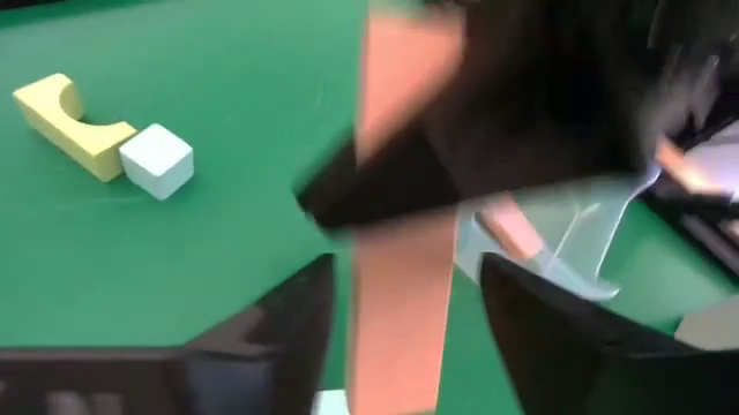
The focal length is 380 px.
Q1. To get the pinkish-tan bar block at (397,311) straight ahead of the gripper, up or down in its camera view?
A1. down

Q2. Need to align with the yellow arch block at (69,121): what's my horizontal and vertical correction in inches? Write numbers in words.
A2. left: seven inches and up: one inch

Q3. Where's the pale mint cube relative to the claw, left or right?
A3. left

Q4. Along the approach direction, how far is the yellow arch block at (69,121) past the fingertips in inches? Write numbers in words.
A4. five inches

